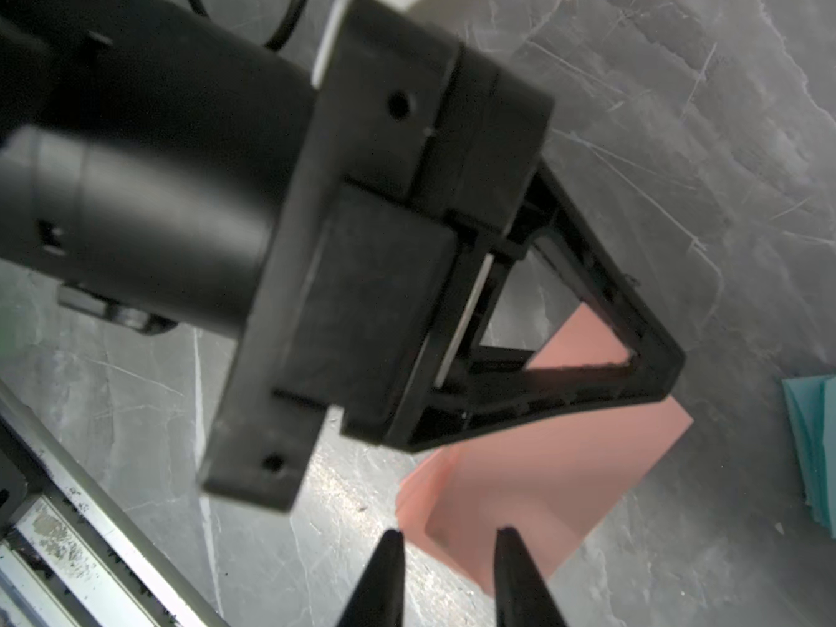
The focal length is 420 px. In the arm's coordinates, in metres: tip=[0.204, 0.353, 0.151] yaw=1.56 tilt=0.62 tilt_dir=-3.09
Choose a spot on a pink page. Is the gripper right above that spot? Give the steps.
Pink page: at (541, 477)
Where the gripper would land: (448, 453)
Gap right in the image ≈ 0.028 m
Gap up in the image ≈ 0.012 m (as if seen from straight overhead; perspective puts the point's pixel below the landing spot)
Image right, in the arm's axes = (cos(yaw), sin(yaw)) = (cos(1.56), sin(1.56)) = (0.011, 1.000)
Image up, in the arm's axes = (-sin(yaw), cos(yaw)) = (-1.000, 0.011)
Move = gap right × image right + gap up × image up = 0.028 × (0.011, 1.000) + 0.012 × (-1.000, 0.011) = (-0.012, 0.028) m
New position = tip + move = (0.204, 0.353) + (-0.012, 0.028) = (0.192, 0.381) m
Distance to move = √((-0.012)² + 0.028²) = 0.030 m
Lined up (within 0.02 m)? 0.030 ≥ 0.02, so no
